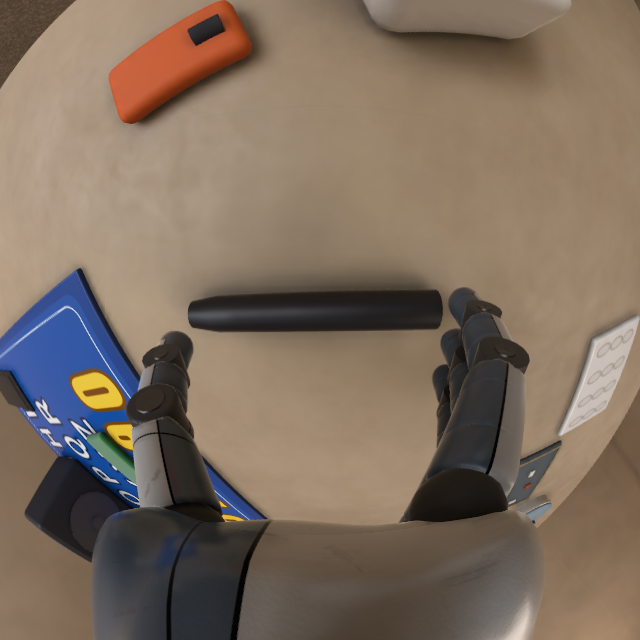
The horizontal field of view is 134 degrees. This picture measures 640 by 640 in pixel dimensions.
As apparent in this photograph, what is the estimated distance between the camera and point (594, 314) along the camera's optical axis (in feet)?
0.624

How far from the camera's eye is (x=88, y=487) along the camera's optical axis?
1.073ft

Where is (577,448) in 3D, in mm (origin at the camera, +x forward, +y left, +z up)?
(318, -498, -248)

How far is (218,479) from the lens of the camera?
29.9 centimetres

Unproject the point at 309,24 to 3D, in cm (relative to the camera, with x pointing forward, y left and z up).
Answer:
(10.1, 0.7, 18.9)

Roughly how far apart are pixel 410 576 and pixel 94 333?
289mm

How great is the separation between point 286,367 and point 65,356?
0.265m

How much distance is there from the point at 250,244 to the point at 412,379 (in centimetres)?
16.9

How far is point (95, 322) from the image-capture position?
0.194 meters

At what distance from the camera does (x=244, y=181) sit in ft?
0.504

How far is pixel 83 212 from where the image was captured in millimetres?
155

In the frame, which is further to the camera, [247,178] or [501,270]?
[501,270]

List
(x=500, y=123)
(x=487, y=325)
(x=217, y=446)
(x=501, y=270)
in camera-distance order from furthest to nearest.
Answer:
1. (x=217, y=446)
2. (x=501, y=270)
3. (x=500, y=123)
4. (x=487, y=325)

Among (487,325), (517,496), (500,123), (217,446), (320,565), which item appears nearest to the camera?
(320,565)

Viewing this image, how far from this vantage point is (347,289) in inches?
7.36

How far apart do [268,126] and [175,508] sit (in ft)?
0.614

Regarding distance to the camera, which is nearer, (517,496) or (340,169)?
(340,169)

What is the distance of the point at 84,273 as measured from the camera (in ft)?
0.591

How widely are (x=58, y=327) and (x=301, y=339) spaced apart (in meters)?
0.266

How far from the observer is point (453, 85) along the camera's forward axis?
0.385 ft

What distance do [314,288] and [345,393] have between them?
9.9 cm

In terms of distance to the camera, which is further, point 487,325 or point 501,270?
point 501,270

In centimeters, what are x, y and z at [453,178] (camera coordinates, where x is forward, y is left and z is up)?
(14.9, -8.8, 9.3)
